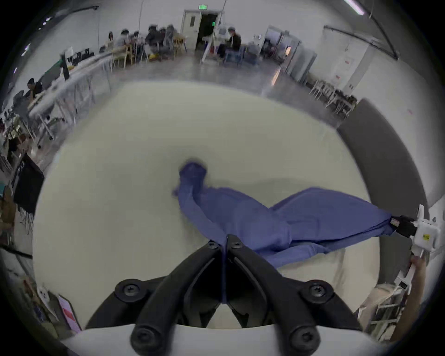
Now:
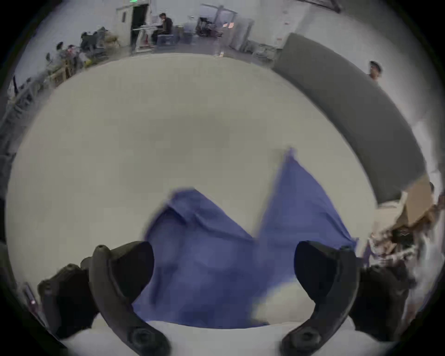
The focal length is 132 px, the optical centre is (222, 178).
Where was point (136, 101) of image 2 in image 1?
[226, 170]
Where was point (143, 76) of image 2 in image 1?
[225, 119]
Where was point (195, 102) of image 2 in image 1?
[280, 190]
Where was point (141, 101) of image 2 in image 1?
[231, 173]
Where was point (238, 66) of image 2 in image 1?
[307, 121]
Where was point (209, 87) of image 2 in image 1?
[289, 164]
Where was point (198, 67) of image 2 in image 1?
[276, 119]
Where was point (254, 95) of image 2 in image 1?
[321, 179]
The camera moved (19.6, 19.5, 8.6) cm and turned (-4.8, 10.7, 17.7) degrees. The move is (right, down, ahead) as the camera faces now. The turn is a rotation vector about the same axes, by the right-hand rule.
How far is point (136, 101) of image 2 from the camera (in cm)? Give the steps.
Match in image 1: (226, 170)
Lens distortion: too large to triangulate
Depth ≈ 31.5 cm
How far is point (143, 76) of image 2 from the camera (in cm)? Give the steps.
Match in image 1: (225, 119)
Lens distortion: too large to triangulate
Depth ≈ 42.1 cm
